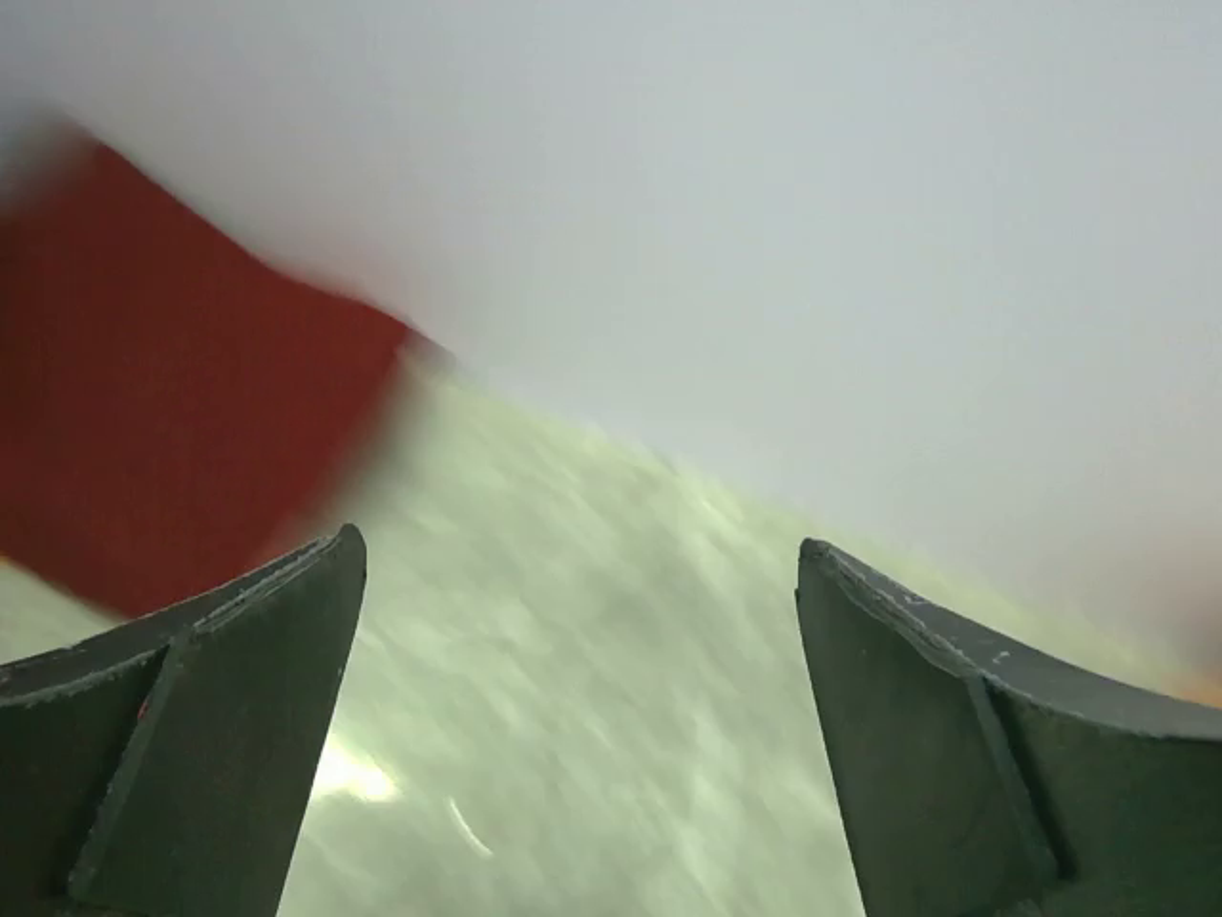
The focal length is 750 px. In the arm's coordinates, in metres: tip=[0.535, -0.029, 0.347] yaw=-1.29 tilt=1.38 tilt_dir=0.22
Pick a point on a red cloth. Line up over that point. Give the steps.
Red cloth: pixel (188, 390)
Spot straight below the gripper: (430, 749)
Offset right in the picture ≈ -0.166 m
Offset up in the picture ≈ 0.184 m
Picture right, in the arm's axes = (cos(yaw), sin(yaw)) = (cos(-1.29), sin(-1.29)) = (0.277, -0.961)
Picture up, in the arm's axes = (-sin(yaw), cos(yaw)) = (0.961, 0.277)
Move = offset right × picture right + offset up × picture up = -0.166 × (0.277, -0.961) + 0.184 × (0.961, 0.277) = (0.131, 0.210) m
New position = tip + move = (0.535, -0.029) + (0.131, 0.210) = (0.666, 0.181) m
Distance to move = √(0.131² + 0.210²) = 0.248 m
Lined up to begin with (within 0.02 m)? 0.248 ≥ 0.02, so no
